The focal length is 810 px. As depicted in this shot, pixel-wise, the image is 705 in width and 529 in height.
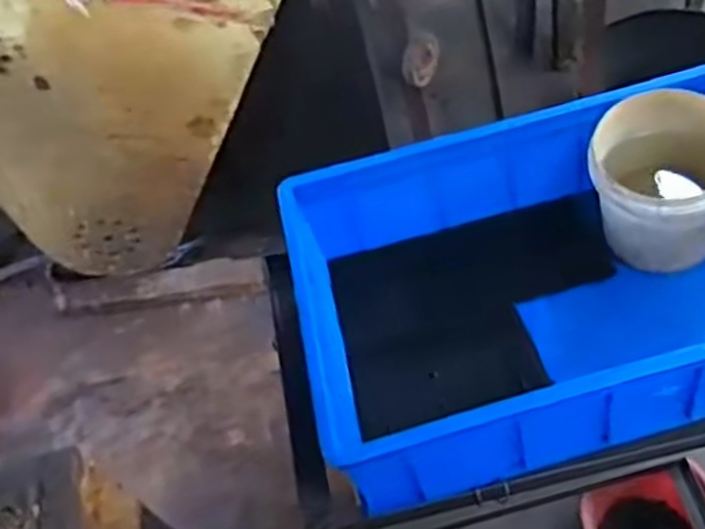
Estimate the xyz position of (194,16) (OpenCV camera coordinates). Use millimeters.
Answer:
(-213, -345, 1180)

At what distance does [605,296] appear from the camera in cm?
89.8

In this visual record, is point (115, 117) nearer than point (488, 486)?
No

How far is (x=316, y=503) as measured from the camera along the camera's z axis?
0.811 metres

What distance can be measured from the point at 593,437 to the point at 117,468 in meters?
1.175

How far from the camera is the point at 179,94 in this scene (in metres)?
1.290

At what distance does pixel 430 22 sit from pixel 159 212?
33.87 inches

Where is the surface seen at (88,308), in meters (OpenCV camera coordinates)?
(-0.525, 0.090, 1.768)

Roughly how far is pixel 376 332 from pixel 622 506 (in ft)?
2.424

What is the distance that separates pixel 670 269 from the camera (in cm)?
87.5

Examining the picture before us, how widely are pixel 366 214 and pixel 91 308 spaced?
3.235 feet

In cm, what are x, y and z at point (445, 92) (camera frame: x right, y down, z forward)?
(24.2, -44.0, 207.4)

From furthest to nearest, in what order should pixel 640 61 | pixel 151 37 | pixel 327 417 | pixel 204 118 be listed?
1. pixel 640 61
2. pixel 204 118
3. pixel 151 37
4. pixel 327 417

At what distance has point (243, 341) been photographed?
163.4cm

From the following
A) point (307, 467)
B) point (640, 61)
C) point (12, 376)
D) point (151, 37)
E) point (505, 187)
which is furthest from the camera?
point (12, 376)

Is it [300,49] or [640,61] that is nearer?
[300,49]

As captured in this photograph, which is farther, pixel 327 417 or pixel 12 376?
pixel 12 376

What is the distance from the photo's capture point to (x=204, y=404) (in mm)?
1646

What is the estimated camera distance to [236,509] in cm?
153.5

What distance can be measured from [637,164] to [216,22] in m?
0.637

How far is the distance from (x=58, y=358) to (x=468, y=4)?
4.013 ft

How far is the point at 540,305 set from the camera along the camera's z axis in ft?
2.949

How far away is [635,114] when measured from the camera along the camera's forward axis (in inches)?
33.26
